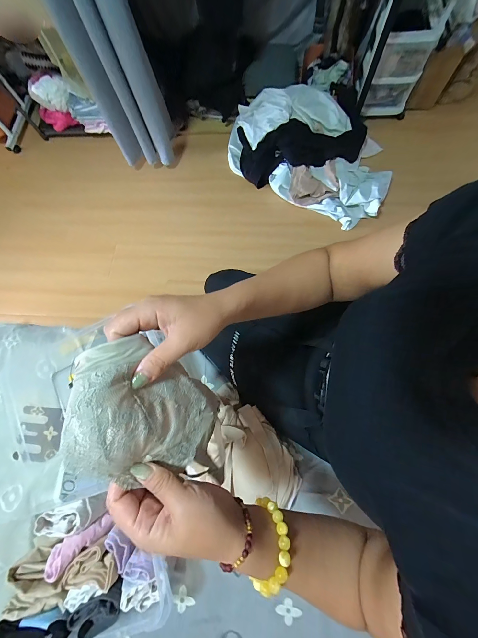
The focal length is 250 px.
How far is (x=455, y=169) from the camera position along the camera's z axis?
1.34m

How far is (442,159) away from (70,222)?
201.5 centimetres

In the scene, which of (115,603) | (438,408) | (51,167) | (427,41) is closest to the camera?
(438,408)

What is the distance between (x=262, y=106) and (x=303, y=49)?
387 millimetres

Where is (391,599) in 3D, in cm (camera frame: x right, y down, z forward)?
(13.2, 24.3, 21.8)

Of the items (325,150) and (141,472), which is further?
(325,150)

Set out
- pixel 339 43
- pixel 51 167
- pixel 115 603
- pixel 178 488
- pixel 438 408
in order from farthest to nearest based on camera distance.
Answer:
pixel 51 167 → pixel 339 43 → pixel 115 603 → pixel 178 488 → pixel 438 408

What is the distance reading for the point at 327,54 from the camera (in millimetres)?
1216

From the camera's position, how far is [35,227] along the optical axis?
1385 mm

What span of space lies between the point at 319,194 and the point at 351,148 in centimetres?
25.7

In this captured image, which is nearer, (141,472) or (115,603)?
(141,472)

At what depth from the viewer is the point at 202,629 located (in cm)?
49.5

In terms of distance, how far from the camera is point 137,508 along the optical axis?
229 mm

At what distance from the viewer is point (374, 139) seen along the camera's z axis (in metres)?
1.21

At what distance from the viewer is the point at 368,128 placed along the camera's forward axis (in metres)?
1.20

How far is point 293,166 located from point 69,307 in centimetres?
122.1

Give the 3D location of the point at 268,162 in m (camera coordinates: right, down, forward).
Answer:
(0.138, -0.736, 1.186)

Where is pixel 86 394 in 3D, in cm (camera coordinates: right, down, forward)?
(-12.6, 6.3, 20.9)

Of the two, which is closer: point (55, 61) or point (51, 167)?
point (55, 61)

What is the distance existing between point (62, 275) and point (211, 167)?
0.94 m

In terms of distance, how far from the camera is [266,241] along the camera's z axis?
1234mm

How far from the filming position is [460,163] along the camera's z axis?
134.5 cm

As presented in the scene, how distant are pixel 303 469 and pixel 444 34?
1.61 meters
